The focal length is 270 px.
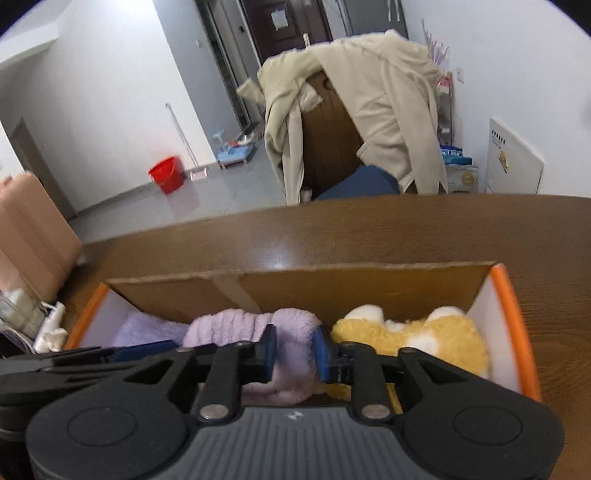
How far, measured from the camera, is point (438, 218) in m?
0.27

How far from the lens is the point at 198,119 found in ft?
7.09

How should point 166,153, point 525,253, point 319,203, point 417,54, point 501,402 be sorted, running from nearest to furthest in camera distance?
point 501,402 → point 525,253 → point 319,203 → point 417,54 → point 166,153

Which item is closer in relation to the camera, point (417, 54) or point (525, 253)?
point (525, 253)

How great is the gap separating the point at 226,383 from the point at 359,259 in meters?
0.21

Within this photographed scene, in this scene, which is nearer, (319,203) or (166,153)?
(319,203)

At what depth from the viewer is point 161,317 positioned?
240 mm

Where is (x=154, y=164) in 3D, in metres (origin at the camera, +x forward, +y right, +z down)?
(2.531, -1.547, -1.108)

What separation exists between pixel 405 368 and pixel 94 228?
353.1 cm

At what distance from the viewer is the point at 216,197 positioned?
6.999 ft

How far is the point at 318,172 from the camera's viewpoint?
0.80 metres

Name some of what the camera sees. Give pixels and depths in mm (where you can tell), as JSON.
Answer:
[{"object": "red bucket", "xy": [166, 173], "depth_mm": 2426}, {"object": "yellow plush toy", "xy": [424, 340], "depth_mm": 129}, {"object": "fluffy towel", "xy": [258, 325]}]

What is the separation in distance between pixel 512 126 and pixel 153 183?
319.2 cm

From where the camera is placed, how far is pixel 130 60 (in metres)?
1.63

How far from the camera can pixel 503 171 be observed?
811 millimetres

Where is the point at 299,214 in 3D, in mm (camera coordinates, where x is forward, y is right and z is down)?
(333, 2, -64)

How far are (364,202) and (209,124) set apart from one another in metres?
2.60

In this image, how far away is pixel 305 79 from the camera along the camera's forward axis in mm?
643
